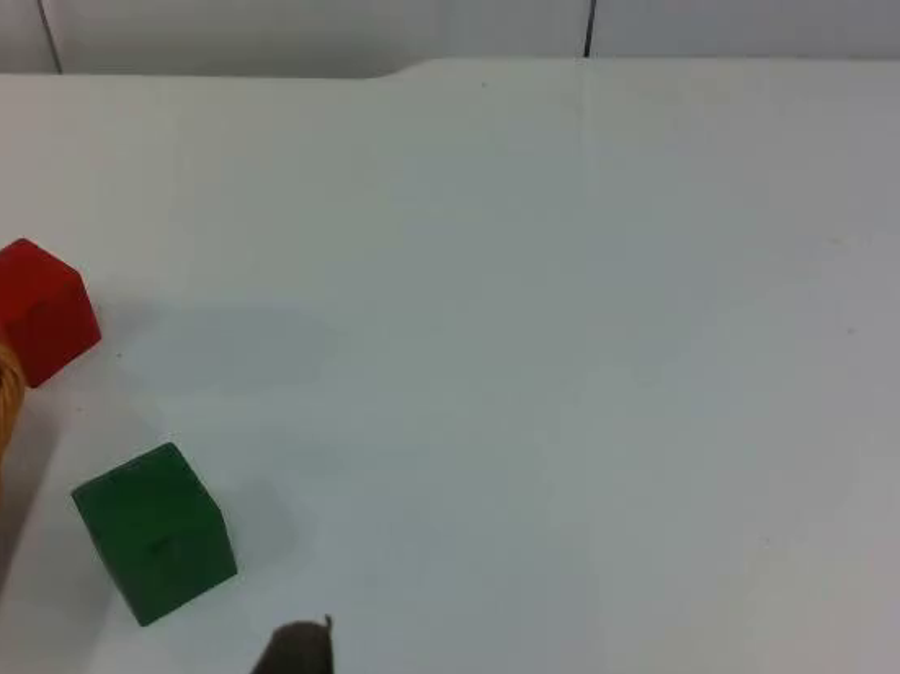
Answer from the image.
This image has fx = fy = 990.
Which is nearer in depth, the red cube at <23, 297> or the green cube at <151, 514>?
The green cube.
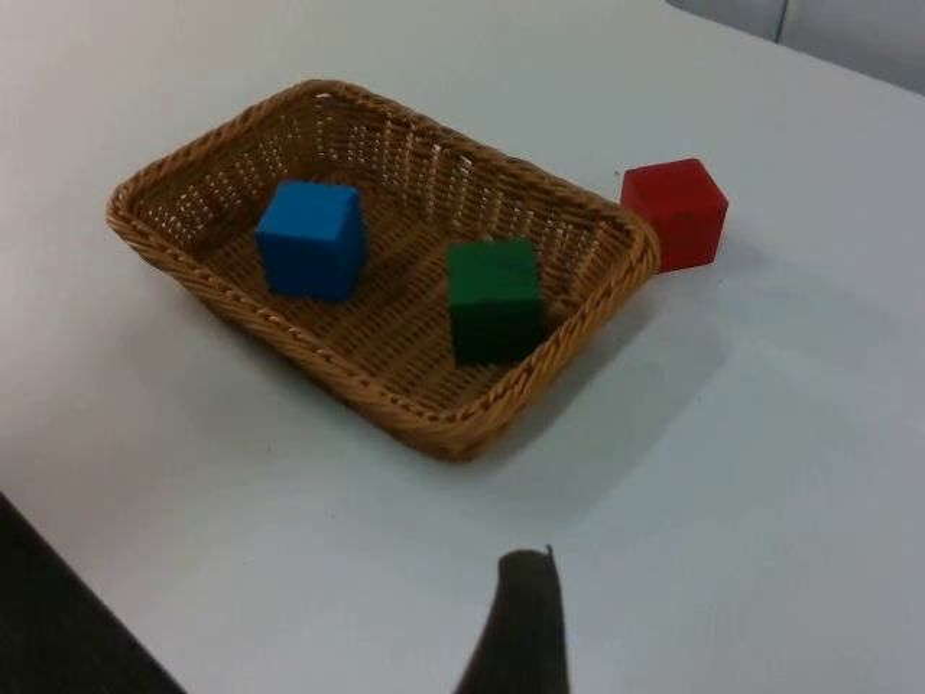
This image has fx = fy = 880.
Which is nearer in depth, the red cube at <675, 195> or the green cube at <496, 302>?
The green cube.
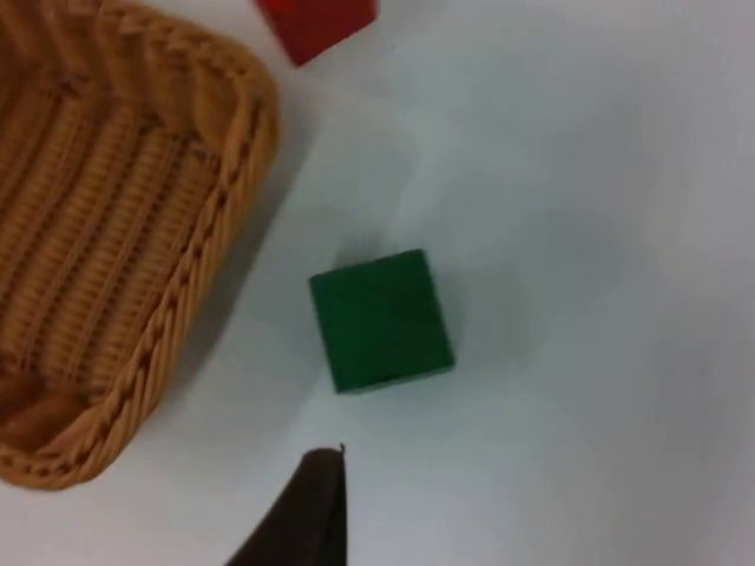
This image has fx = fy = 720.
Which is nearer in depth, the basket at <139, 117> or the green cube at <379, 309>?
The green cube.
